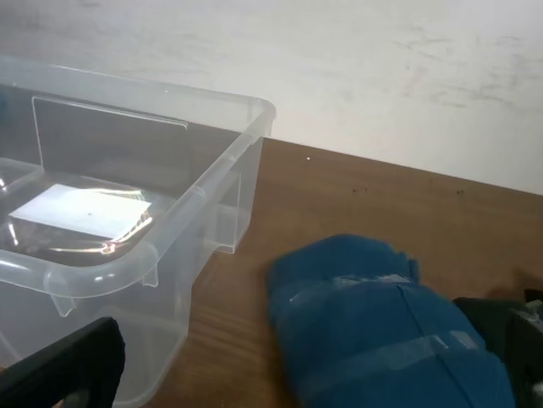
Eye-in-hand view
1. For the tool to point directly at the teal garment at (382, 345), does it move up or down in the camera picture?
down
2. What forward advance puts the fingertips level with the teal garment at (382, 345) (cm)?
roughly 9.7 cm
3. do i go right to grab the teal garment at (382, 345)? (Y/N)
Y
